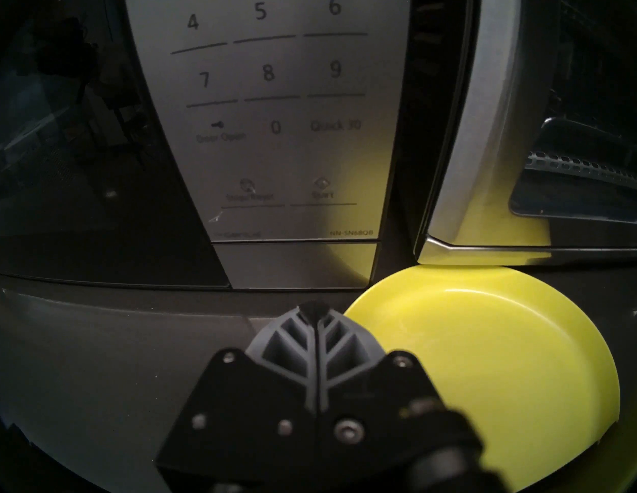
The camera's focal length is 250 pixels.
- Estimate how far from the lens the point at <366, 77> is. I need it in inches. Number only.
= 2.8
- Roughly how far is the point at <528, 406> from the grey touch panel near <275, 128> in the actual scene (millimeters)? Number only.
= 192
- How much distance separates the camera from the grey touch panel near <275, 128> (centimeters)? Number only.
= 8.2
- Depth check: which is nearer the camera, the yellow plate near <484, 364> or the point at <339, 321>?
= point at <339, 321>
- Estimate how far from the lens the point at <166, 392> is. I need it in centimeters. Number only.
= 12.4
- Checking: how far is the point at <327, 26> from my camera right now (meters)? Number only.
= 0.060
